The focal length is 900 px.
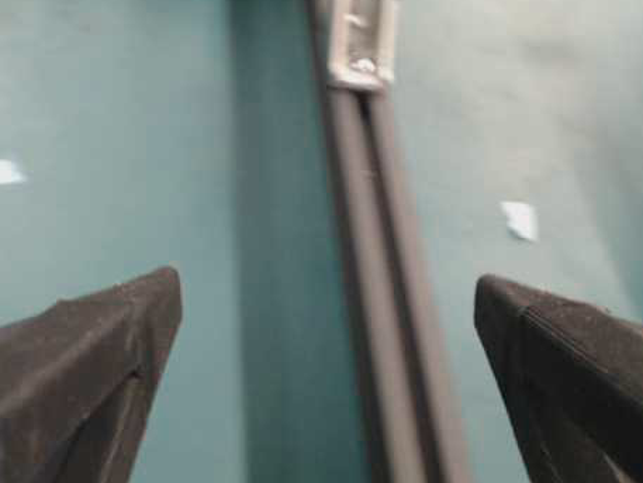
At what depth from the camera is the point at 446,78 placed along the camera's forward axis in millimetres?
374

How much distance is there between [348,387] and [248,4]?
18.8 centimetres

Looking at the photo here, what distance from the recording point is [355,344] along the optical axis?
238 mm

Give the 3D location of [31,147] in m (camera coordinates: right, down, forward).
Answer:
(-0.095, -0.031, 0.292)

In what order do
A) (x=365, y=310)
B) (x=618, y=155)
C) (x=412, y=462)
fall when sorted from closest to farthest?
(x=412, y=462) → (x=365, y=310) → (x=618, y=155)

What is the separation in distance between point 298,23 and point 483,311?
0.789 feet

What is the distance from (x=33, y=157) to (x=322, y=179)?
9.7 cm

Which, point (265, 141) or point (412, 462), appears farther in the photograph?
point (265, 141)

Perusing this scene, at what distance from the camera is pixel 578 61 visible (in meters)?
0.406

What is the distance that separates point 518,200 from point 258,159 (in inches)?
3.84

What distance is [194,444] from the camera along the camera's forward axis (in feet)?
0.766

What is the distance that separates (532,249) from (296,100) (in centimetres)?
10.4

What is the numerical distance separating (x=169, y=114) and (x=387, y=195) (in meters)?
0.096

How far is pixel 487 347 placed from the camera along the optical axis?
0.158 meters

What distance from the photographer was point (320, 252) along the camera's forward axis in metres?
0.290

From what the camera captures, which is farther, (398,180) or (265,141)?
(265,141)

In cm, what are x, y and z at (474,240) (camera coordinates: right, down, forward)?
(5.3, 0.0, 31.2)

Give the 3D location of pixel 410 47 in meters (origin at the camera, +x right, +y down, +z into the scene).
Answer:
(0.038, -0.083, 0.384)

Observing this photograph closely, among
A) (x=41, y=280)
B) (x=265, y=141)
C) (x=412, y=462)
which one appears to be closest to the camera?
(x=412, y=462)

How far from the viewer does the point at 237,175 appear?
1.001 ft

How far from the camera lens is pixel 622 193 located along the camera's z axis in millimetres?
349

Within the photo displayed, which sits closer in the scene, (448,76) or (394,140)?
(394,140)

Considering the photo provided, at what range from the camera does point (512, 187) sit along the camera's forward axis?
0.336m
